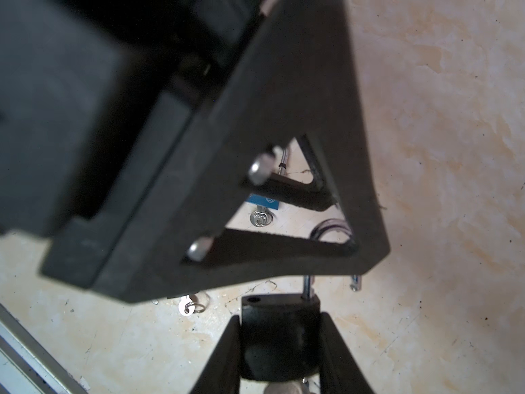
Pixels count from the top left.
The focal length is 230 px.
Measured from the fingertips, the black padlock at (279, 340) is 0.5 in away.
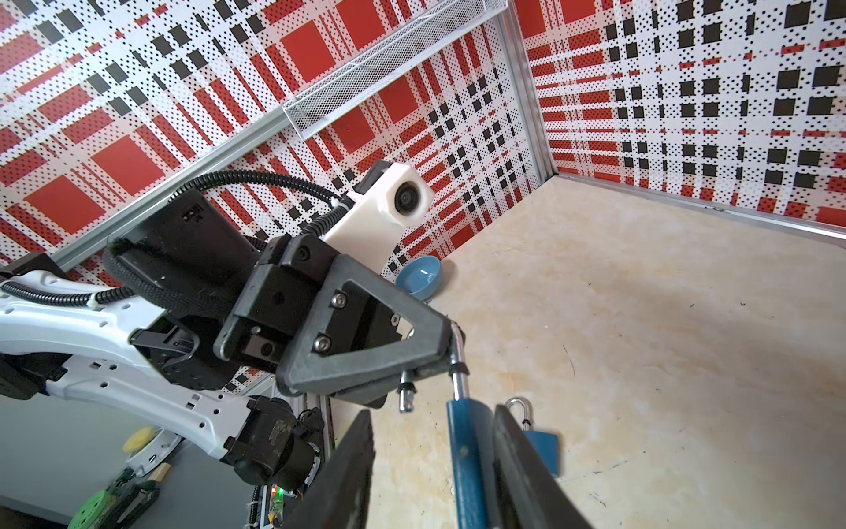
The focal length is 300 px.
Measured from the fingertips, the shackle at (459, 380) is 0.8 in away.
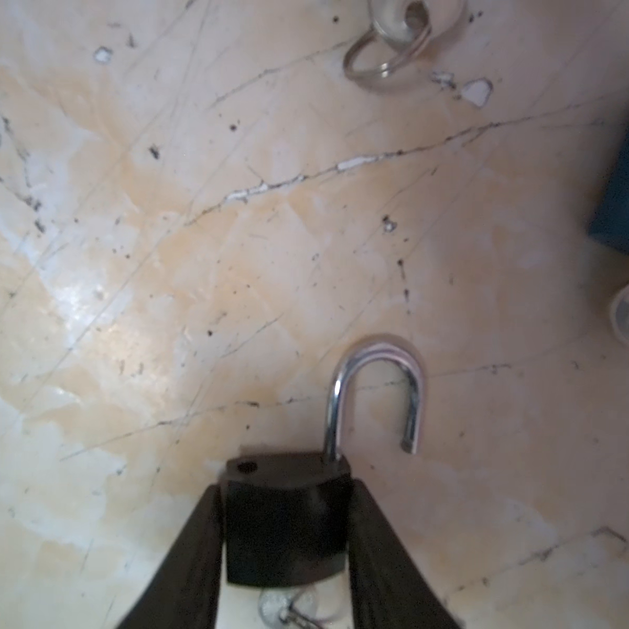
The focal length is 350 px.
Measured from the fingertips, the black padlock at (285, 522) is 0.5 in away.
